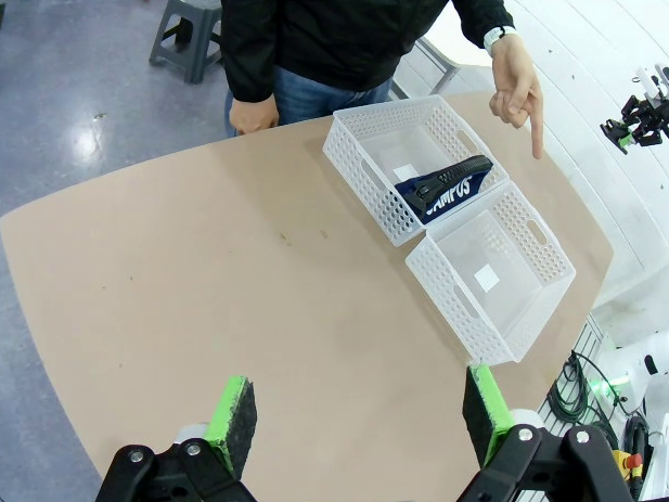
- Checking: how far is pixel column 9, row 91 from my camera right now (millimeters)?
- In this image, the depth of pixel column 9, row 91 is roughly 1291 mm.
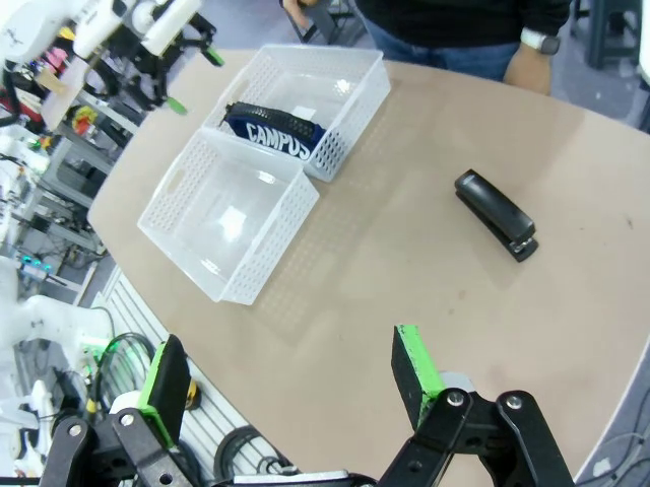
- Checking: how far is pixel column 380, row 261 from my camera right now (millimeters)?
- In this image, the depth of pixel column 380, row 261 is roughly 457 mm.
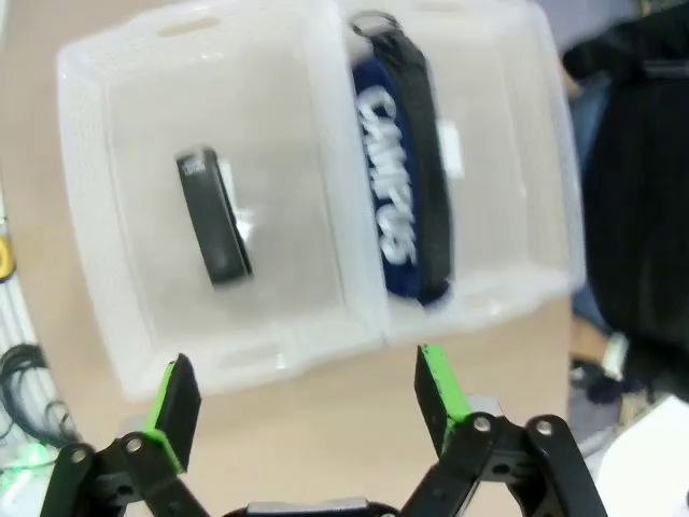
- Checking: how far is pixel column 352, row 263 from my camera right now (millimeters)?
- In this image, the depth of pixel column 352, row 263 is roughly 318 mm.
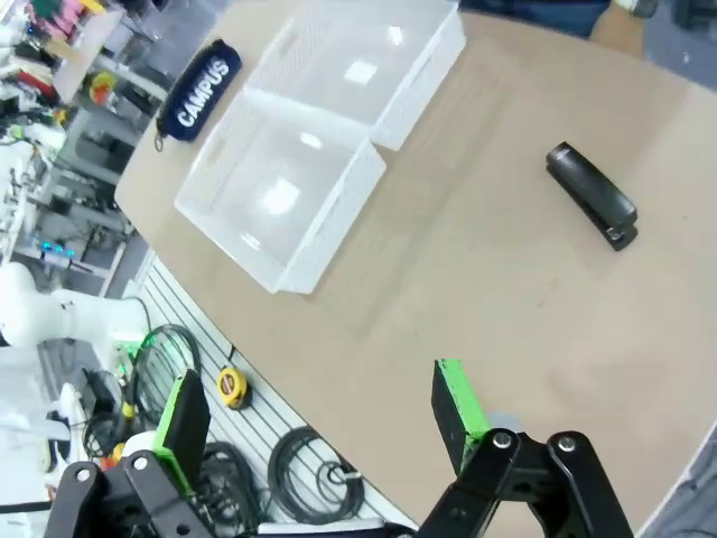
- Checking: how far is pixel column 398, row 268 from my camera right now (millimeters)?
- In this image, the depth of pixel column 398, row 268 is roughly 465 mm.
